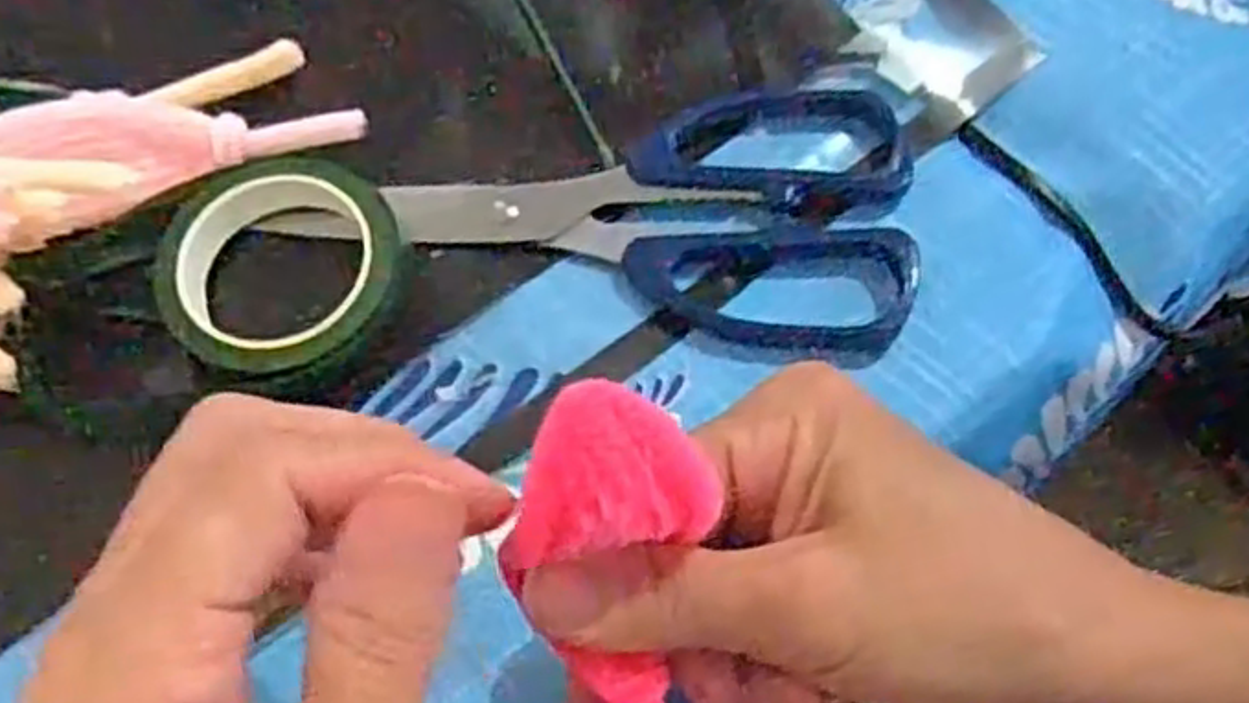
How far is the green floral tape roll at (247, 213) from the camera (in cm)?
28.7
